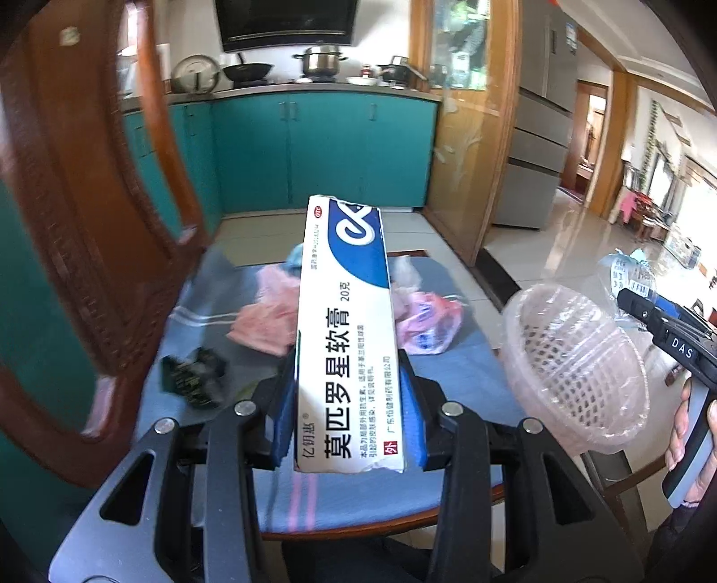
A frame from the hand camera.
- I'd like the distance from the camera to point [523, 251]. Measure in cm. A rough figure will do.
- 147 cm.
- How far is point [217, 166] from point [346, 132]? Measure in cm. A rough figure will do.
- 76 cm.
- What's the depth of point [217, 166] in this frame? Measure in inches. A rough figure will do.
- 53 in.
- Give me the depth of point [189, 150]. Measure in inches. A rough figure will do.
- 37 in.
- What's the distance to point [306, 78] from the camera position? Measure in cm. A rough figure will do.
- 121 cm.
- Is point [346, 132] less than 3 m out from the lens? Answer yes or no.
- Yes.
